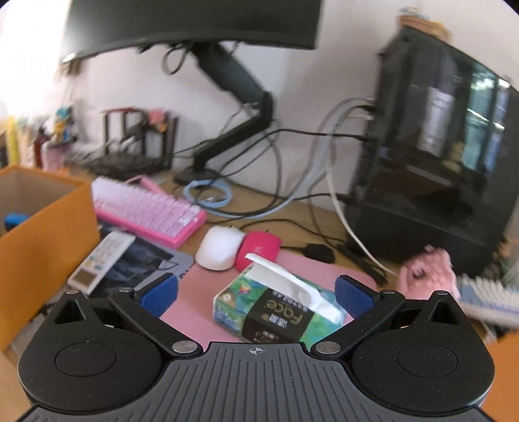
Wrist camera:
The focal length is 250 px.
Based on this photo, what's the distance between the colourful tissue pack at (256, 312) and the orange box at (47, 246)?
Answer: 28.0 cm.
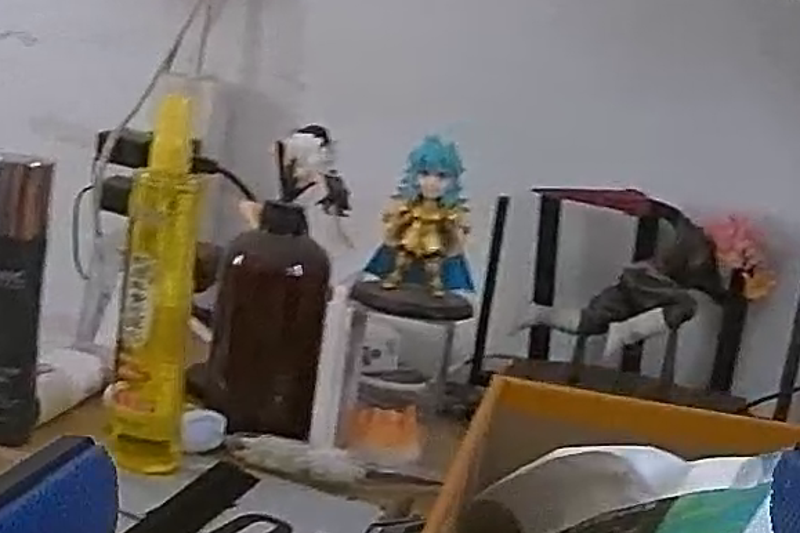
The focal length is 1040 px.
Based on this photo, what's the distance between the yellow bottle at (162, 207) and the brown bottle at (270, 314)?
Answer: 11.5 cm.
